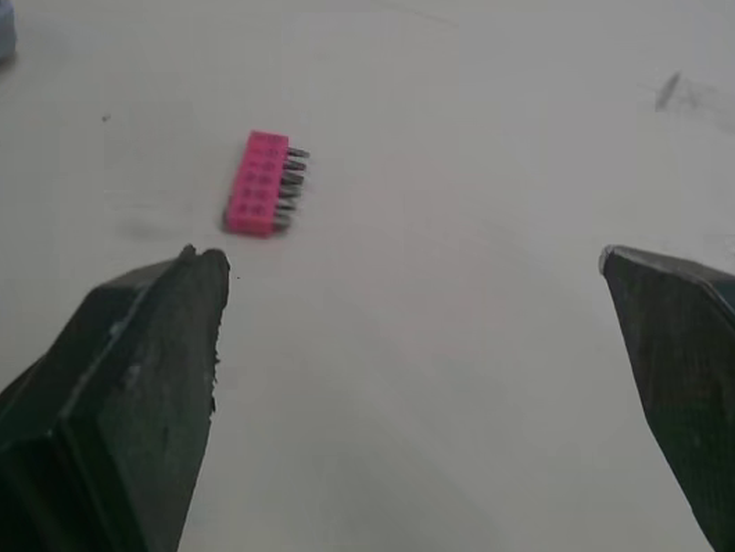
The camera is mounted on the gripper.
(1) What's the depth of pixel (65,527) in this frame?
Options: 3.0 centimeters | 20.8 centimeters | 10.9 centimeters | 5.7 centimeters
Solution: 5.7 centimeters
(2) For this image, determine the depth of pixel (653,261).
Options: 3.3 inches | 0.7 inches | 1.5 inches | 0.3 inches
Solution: 3.3 inches
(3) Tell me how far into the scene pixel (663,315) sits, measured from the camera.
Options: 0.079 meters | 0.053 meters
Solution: 0.079 meters
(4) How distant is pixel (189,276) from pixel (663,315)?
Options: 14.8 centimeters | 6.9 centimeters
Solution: 6.9 centimeters
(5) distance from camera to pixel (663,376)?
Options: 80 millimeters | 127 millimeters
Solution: 80 millimeters
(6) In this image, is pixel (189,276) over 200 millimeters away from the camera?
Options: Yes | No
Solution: No
